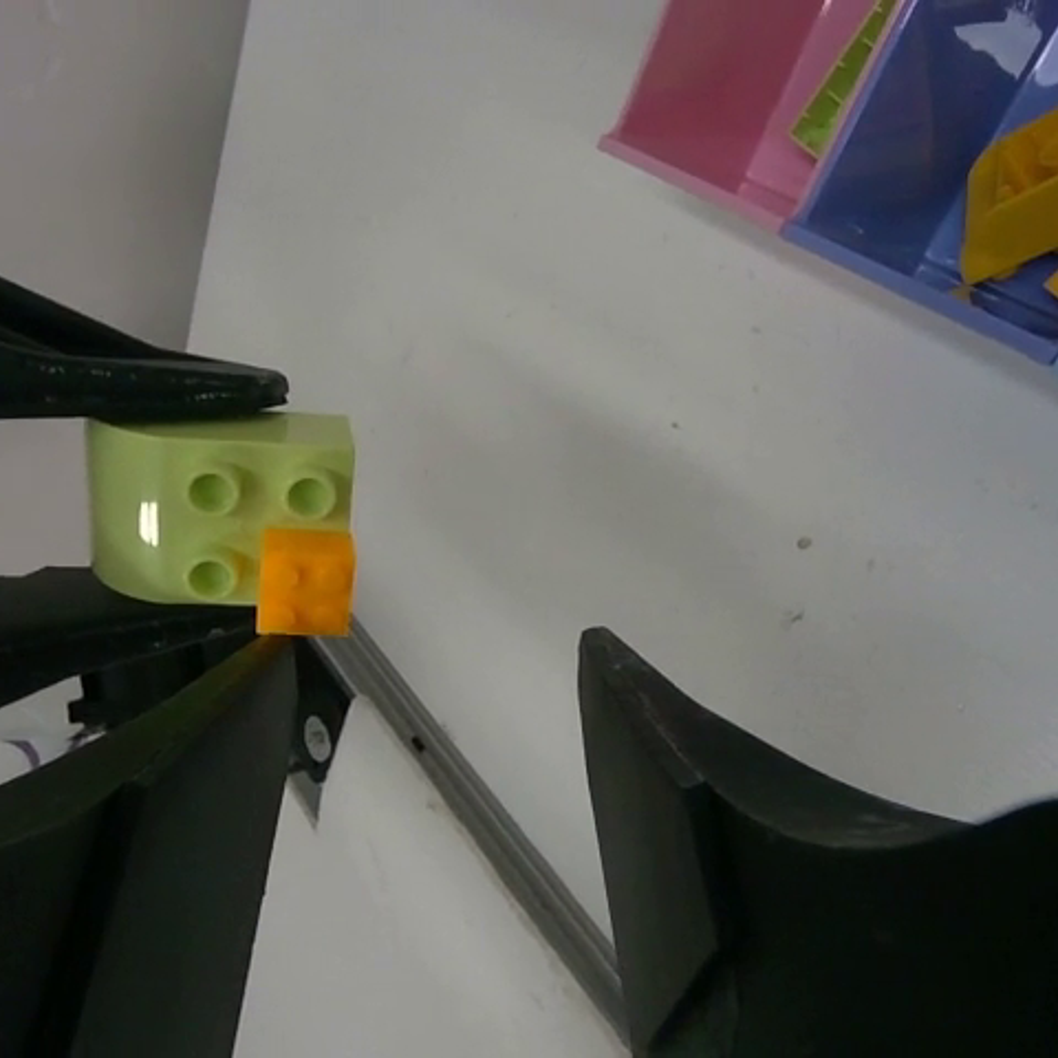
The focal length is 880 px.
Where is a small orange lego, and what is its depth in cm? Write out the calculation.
Location: (309, 563)
Edges: (302, 634), (310, 531)
Span in the image = √((310 - 302)² + (634 - 531)²) = 103 px
Actual span ≈ 1.8 cm
Distance = focal length · actual span / span in the image = 880 · 1.8 / 103 = 15.4 cm
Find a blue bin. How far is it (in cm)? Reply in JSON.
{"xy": [964, 71], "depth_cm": 22.5}
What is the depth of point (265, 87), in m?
0.580
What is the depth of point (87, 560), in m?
0.854
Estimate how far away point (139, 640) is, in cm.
15.4
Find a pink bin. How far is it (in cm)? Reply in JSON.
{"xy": [735, 67], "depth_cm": 27.8}
